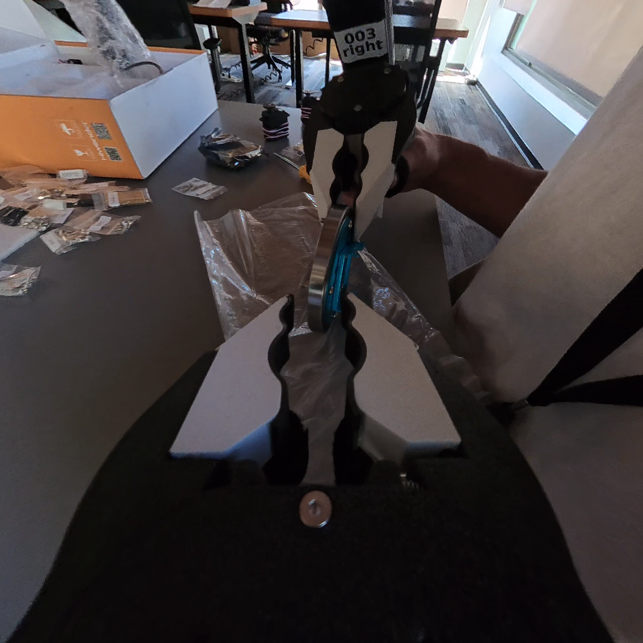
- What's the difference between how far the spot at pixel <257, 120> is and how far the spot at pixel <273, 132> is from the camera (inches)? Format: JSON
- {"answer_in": 3.0}
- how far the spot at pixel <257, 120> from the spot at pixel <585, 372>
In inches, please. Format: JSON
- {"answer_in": 25.1}
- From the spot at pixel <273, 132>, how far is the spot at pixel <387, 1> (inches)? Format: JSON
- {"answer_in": 12.7}
